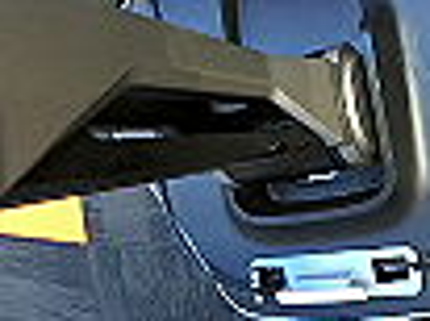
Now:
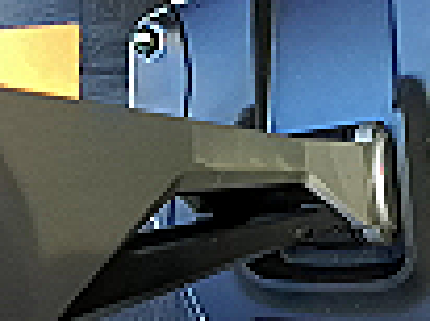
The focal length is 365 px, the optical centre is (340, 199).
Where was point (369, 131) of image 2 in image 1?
[336, 52]
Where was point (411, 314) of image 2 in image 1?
[396, 232]
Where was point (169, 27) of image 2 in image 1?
out of view
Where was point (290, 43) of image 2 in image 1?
out of view
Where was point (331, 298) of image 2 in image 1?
[321, 227]
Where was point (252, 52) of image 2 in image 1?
out of view
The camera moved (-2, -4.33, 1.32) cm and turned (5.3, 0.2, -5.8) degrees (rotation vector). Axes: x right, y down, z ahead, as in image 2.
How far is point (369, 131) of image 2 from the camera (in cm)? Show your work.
Same point in image 1: (336, 52)
Lens distortion: small
With the camera's turn undone = (336, 52) rotated by (-5.3, -0.2, 5.8) degrees = (348, 90)
Parallax in y = 90 - 131 = -41 px
Pixels from centre = 90 - 199 = -109 px
Depth = (focal length · move down - pixels from centre · move ahead) / parallax = (365 · (-4.33) - (-109) · 1.32) / (-41) = (-1580.45 - (-143.88)) / (-41) = -1436.57 / (-41) = 35.0 cm
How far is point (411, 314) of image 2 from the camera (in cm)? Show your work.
Same point in image 1: (396, 232)
Lens distortion: small
With the camera's turn undone = (396, 232) rotated by (-5.3, -0.2, 5.8) degrees = (390, 272)
Parallax in y = 272 - 314 = -42 px
Pixels from centre = 272 - 199 = 73 px
Depth = (focal length · move down - pixels from centre · move ahead) / parallax = (365 · (-4.33) - 73 · 1.32) / (-42) = (-1580.45 - 96.36) / (-42) = -1676.81 / (-42) = 39.9 cm
